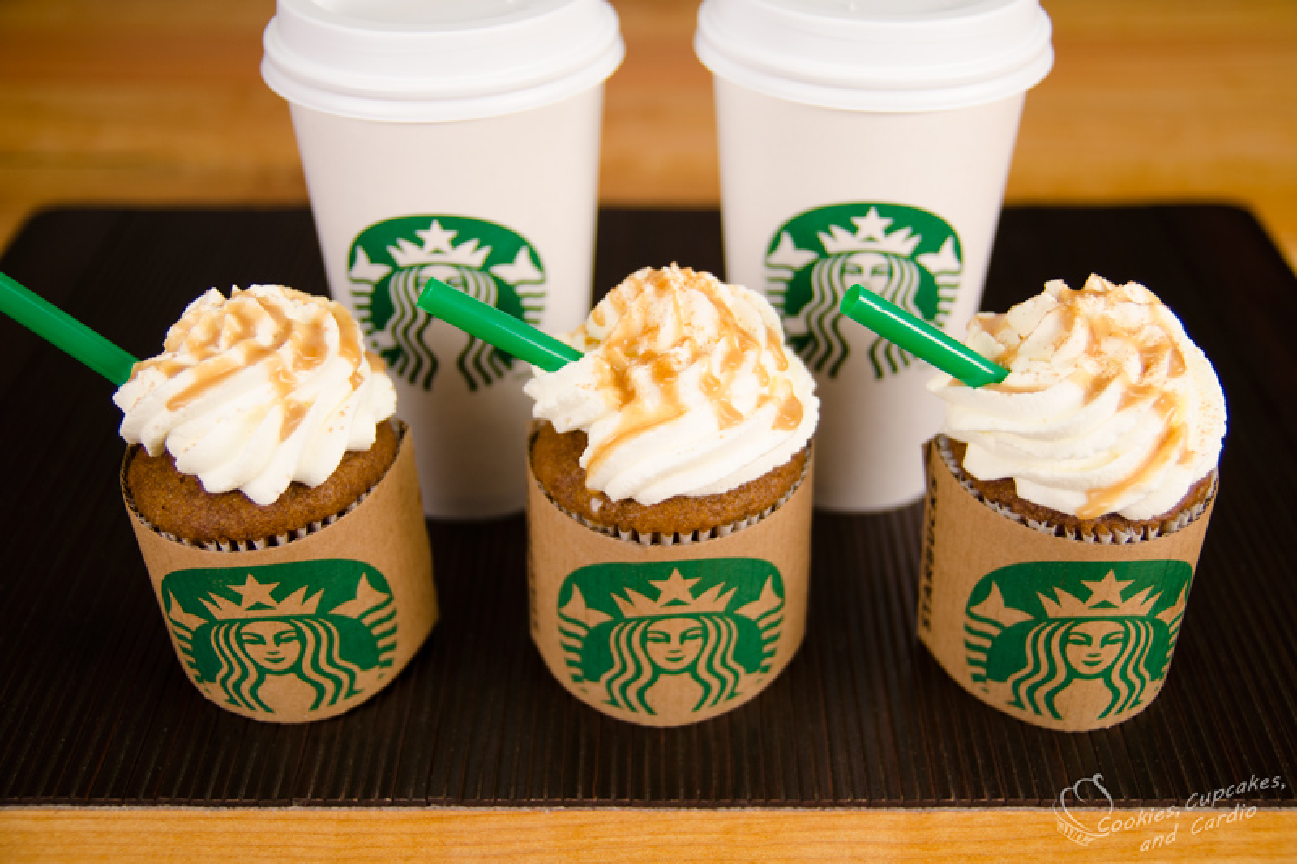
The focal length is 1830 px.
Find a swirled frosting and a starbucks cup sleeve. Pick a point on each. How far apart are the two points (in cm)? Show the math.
Swirled frosting: pixel (678, 388), depth: about 43.2 cm
Starbucks cup sleeve: pixel (300, 603), depth: about 44.5 cm
Offset in the image plane: about 10.5 cm
Depth offset = 44.5 - 43.2 = 1.3 cm
Total distance = sqrt(offset in the image plane^2 + depth offset^2) = sqrt(10.5^2 + 1.3^2) = 10.6 cm
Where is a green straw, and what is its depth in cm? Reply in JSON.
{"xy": [920, 337], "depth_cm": 43.1}
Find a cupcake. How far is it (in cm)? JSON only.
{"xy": [672, 501], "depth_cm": 43.4}
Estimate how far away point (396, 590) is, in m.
0.465
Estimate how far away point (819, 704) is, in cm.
47.2
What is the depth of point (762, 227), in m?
0.494
